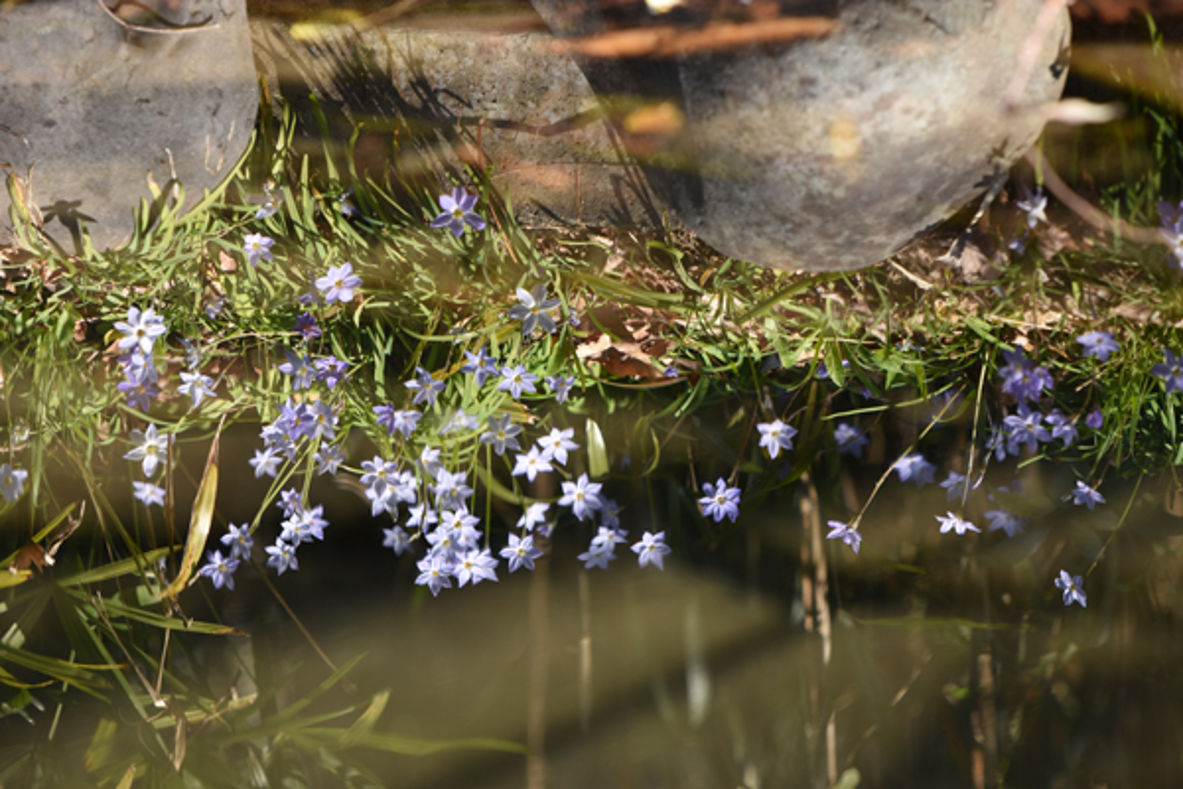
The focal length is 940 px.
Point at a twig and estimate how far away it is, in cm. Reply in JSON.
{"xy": [1089, 208], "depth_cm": 61.8}
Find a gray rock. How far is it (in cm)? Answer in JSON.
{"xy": [460, 115], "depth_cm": 70.1}
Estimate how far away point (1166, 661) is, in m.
0.84
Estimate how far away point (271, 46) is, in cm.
69.9
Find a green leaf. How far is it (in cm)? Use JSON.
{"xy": [198, 521], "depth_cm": 71.4}
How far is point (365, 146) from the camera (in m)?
0.72
